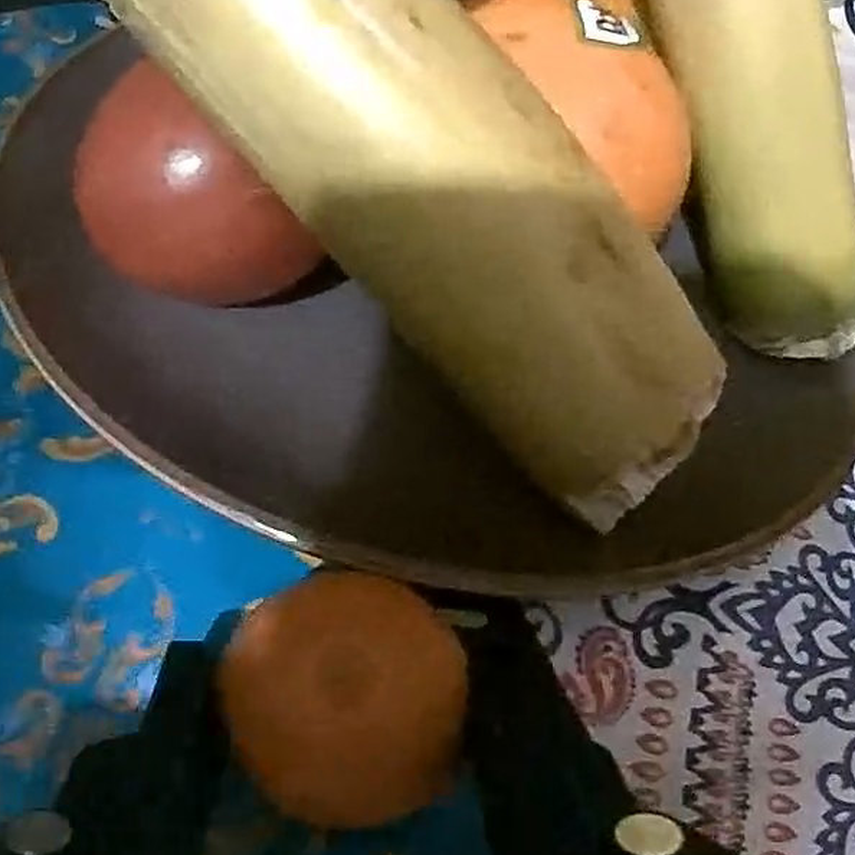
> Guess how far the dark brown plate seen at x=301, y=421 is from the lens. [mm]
That's 150 mm.
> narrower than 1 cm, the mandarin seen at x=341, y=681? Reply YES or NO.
NO
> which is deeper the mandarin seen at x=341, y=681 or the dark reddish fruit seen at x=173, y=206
The dark reddish fruit is the more distant one.
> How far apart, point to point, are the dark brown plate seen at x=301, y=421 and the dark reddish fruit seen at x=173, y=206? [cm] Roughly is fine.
Approximately 4 cm.
